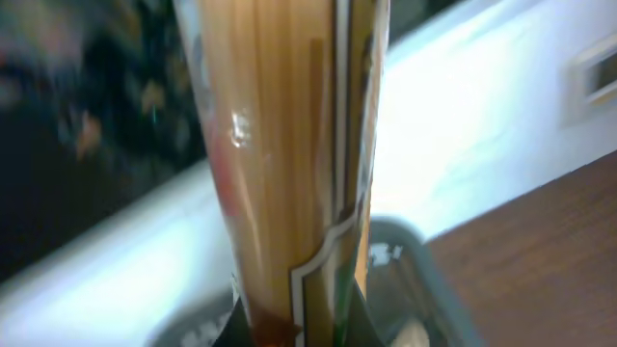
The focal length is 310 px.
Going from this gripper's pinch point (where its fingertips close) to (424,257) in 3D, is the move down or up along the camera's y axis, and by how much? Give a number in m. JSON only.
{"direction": "down", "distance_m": 0.059}

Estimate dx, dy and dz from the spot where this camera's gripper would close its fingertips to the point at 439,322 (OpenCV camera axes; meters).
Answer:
(0.132, 0.113, 0.212)

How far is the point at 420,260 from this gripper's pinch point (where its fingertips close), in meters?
0.281

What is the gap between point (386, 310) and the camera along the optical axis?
0.544 meters

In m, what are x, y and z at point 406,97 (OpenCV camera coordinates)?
(0.135, -0.100, 0.419)

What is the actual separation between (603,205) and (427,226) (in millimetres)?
286

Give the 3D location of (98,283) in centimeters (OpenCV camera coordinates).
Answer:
(-36.7, 19.8, 55.0)

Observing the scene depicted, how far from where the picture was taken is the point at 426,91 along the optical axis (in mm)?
418

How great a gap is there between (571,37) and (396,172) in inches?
11.12

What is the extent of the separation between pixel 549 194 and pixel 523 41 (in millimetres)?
333

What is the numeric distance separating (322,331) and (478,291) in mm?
592

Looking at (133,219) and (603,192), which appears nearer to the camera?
(133,219)

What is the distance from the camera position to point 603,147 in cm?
55.5

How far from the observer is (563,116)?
0.488 metres

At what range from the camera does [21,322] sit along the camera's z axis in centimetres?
58.0

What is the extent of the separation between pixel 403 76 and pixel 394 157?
0.129 metres

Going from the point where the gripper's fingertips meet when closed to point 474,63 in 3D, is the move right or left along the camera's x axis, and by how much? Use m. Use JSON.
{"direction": "right", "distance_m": 0.220}

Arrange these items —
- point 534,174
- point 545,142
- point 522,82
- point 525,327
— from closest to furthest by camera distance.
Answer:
point 522,82, point 525,327, point 545,142, point 534,174

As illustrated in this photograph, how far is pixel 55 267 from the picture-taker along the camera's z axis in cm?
53.9

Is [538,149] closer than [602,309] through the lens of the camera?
No

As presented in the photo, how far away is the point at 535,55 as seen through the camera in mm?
410

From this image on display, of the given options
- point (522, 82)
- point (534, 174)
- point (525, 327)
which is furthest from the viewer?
point (534, 174)

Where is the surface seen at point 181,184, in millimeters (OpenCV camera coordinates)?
(-193, 19, 487)

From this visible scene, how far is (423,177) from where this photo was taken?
1.713 feet

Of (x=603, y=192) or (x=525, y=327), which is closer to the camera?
(x=525, y=327)

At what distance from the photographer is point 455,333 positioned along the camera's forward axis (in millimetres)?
282

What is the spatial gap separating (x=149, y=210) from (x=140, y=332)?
1.190ft
